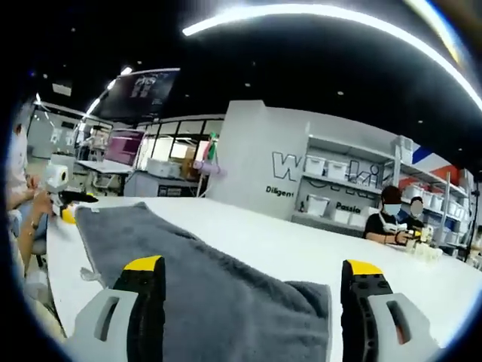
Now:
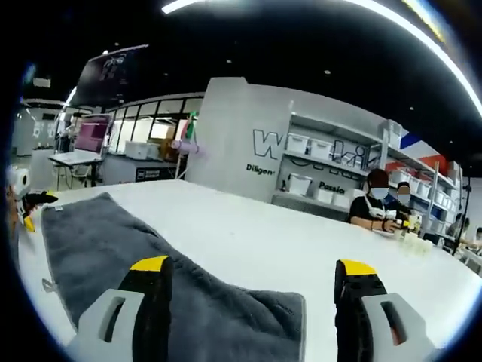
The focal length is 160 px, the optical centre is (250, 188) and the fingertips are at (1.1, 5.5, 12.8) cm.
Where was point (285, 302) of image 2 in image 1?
[315, 287]
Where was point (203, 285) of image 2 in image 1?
[248, 277]
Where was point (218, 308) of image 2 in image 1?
[260, 295]
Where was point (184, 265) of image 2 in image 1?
[230, 262]
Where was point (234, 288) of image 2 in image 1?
[274, 279]
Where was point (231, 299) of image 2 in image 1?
[271, 287]
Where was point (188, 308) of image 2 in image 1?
[235, 296]
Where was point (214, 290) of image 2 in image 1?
[257, 280]
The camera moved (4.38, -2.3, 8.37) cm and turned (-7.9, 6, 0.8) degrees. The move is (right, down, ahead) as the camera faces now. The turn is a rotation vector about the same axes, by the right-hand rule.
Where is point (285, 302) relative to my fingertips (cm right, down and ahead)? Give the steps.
Match in image 1: (315, 287)
Lens distortion: large, but it mostly cancels out here
With the camera's turn undone = (315, 287) rotated by (7.9, -6, -0.8) degrees = (294, 255)
Parallax in y = 255 - 302 = -47 px
Pixels from centre = 255 - 188 = 67 px
Depth = (focal length * move down - pixels from centre * move ahead) / parallax = (160 * (-2.3) - 67 * 8.37) / (-47) = (-368 - 560.79) / (-47) = -928.79 / (-47) = 19.8 cm
Right of the camera ≈ 5.5 cm
Down from the camera ≈ 17.7 cm
Offset = (right, down, depth) - fingertips = (5.5, 17.7, 19.8) - (1.1, 5.5, 12.8) = (4.4, 12.2, 7.0) cm
Would the fingertips close on that exact spot? no
